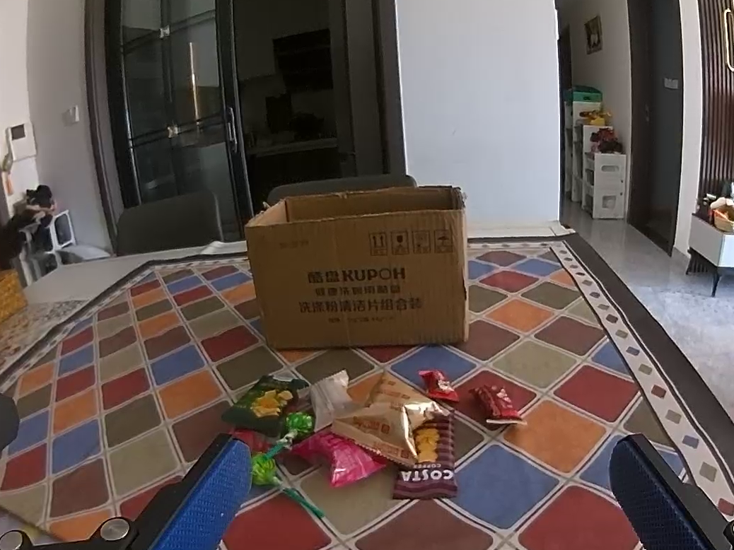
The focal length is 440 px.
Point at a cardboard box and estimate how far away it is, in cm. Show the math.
Position in the image: (368, 268)
Opposite edges: (252, 272), (466, 263)
Size in pixels = sqrt((466 - 252)^2 + (272 - 263)^2) = 214 px
Real size ≈ 22.4 cm
Depth = focal length * real size / size in pixels = 440 * 22.4 / 214 = 46.1 cm
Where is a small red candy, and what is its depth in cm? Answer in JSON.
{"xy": [438, 386], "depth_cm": 38.7}
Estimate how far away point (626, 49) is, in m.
2.921
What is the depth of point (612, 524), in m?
0.243
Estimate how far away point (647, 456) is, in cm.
8.9
